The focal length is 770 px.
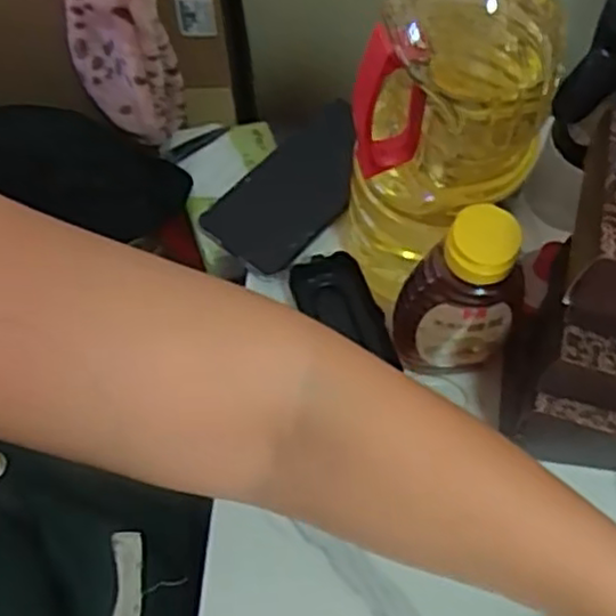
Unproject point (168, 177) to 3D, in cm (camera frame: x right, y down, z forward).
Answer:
(-12.3, -11.6, 69.7)

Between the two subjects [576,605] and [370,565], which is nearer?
[576,605]

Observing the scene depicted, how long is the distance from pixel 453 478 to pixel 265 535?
0.21m

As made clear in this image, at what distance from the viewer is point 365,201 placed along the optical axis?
493 millimetres

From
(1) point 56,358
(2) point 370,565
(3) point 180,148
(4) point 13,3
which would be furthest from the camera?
(3) point 180,148

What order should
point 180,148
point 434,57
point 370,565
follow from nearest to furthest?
point 434,57, point 370,565, point 180,148

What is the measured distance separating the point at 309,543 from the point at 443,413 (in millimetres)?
205

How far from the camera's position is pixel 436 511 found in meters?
0.32

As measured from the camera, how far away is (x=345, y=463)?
0.31 metres

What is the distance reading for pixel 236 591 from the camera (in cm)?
48.2

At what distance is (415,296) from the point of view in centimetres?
46.4

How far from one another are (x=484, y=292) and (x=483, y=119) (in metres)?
0.10

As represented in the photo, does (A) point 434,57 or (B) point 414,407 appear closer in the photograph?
(B) point 414,407

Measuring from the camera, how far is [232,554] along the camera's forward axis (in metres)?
0.49

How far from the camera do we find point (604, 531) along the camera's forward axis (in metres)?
0.34

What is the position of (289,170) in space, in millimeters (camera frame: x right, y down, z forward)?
(-14, -105, 594)

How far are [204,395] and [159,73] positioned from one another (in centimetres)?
42.5

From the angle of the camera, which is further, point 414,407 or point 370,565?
point 370,565

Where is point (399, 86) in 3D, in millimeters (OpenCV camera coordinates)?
(59, -140, 488)

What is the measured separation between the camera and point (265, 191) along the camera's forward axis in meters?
0.59

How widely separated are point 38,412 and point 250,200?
1.122ft

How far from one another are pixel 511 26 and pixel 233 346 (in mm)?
231

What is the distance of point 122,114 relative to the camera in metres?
0.68
